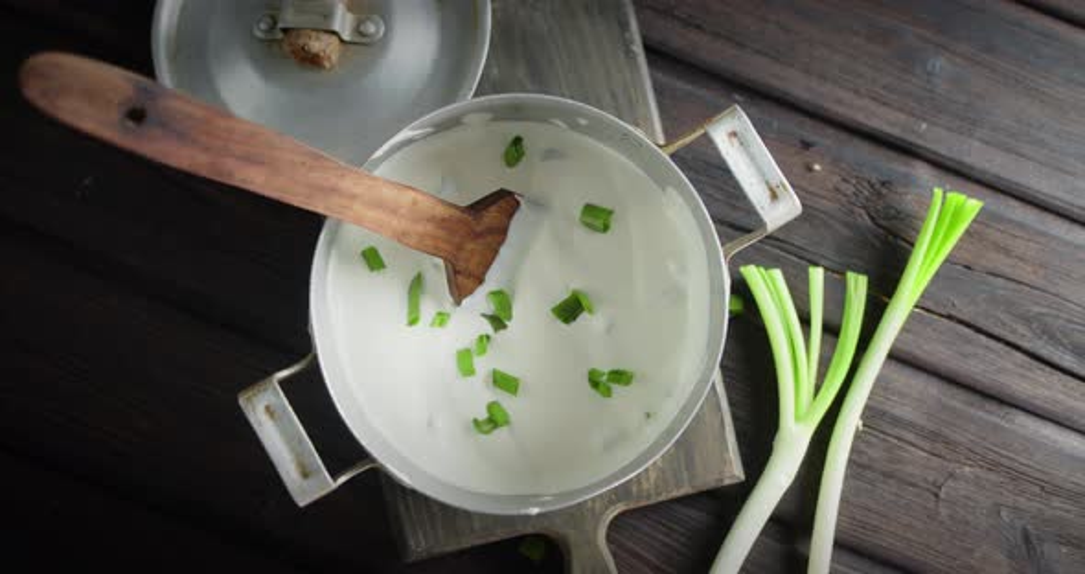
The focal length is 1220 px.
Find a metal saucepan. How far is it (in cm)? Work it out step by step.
Position in the image: (604, 133)
Edge pixels: (278, 470), (758, 138)
Apparent size = sqrt((758 - 278)**2 + (470 - 138)**2) = 584 px
True size ~ 27.1 cm
Depth = focal length * true size / apparent size = 1220 * 27.1 / 584 = 56.6 cm
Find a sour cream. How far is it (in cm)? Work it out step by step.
Position in the image: (536, 343)
Edge pixels: (377, 427), (679, 203)
Apparent size = sqrt((679 - 377)**2 + (427 - 203)**2) = 376 px
True size ~ 18.8 cm
Depth = focal length * true size / apparent size = 1220 * 18.8 / 376 = 61.0 cm
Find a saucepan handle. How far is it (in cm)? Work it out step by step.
Position in the image: (291, 438)
Edge pixels: (260, 381), (322, 495)
Apparent size = sqrt((322 - 260)**2 + (495 - 381)**2) = 130 px
True size ~ 6.0 cm
Depth = focal length * true size / apparent size = 1220 * 6.0 / 130 = 56.3 cm
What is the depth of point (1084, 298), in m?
0.695
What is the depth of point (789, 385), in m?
0.652
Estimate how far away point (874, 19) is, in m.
0.697
